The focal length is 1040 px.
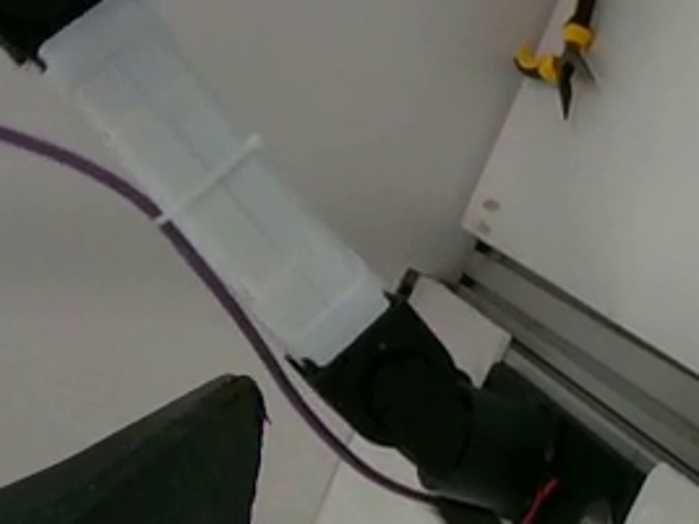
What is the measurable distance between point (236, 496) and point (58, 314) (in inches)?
26.63

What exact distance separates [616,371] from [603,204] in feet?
0.371

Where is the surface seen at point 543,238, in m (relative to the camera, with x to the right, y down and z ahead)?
(0.131, -0.016, 0.688)

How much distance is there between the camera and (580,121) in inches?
27.44

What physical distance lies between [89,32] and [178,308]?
0.369m

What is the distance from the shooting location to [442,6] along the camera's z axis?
2.645 ft

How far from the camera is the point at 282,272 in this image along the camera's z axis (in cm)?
50.6

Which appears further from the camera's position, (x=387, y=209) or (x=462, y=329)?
(x=387, y=209)

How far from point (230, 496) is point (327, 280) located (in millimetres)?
372

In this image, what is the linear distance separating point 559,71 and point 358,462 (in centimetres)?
32.4

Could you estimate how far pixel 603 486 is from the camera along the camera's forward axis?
0.514 meters

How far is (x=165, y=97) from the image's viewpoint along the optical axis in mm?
484

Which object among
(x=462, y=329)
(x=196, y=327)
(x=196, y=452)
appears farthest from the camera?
(x=196, y=327)

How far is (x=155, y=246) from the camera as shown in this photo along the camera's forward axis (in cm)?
79.5

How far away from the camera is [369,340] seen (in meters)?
0.520

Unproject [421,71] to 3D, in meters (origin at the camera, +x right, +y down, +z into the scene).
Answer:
(0.057, -0.149, 0.814)

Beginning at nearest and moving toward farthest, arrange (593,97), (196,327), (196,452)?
(196,452)
(593,97)
(196,327)

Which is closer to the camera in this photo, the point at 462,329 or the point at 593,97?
the point at 593,97

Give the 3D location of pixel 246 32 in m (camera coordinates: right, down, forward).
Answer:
(-0.072, -0.168, 0.780)

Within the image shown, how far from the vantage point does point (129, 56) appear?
47.5cm

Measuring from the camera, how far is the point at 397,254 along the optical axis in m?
0.843

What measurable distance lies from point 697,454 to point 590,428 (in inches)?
3.33
